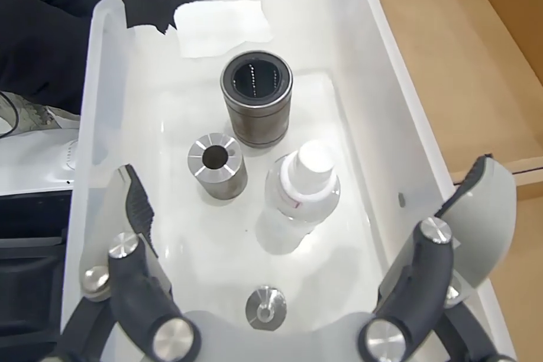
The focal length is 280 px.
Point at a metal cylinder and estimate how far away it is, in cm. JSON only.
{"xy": [255, 81], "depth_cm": 21.9}
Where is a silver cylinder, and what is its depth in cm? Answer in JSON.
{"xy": [216, 159], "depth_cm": 19.9}
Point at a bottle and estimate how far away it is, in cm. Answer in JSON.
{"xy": [303, 187], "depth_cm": 11.8}
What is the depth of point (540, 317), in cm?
20.6
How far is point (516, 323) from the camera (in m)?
0.204
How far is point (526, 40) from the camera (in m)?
0.302
